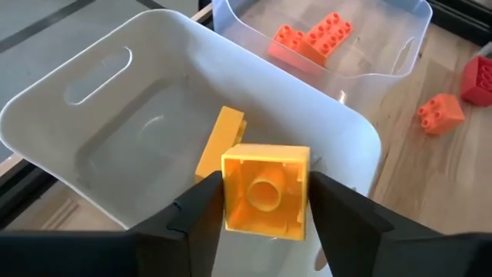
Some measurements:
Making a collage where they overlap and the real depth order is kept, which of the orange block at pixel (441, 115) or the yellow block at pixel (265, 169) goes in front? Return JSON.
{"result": "the yellow block"}
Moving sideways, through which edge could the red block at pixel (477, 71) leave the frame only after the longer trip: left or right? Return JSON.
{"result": "left"}
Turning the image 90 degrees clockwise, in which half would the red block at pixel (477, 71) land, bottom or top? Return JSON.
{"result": "bottom"}
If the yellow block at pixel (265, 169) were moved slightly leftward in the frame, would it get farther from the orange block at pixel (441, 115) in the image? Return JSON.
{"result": "yes"}
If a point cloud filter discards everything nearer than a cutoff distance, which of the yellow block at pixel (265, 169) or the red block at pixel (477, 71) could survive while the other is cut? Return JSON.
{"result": "the red block"}
